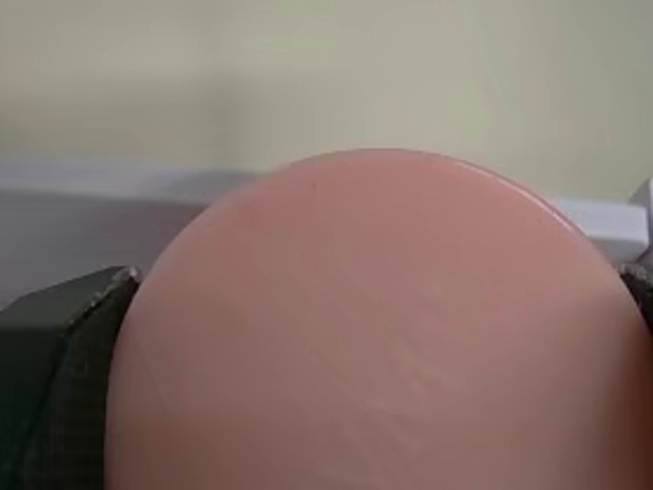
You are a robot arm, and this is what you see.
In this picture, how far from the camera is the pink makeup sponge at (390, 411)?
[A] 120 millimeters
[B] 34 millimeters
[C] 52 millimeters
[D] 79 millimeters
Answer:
[D] 79 millimeters
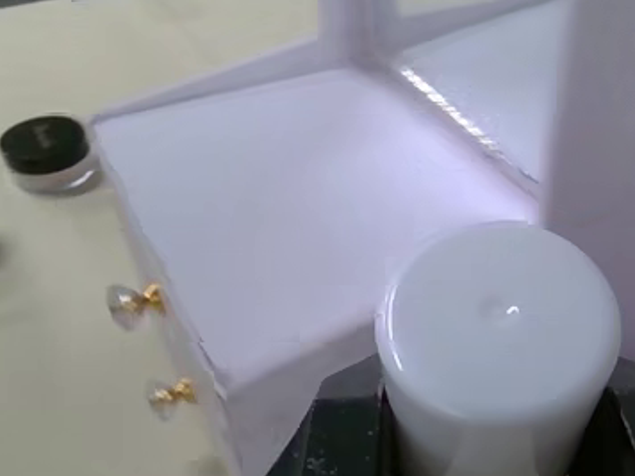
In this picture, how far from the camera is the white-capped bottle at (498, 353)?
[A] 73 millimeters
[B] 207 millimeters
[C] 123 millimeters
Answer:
[A] 73 millimeters
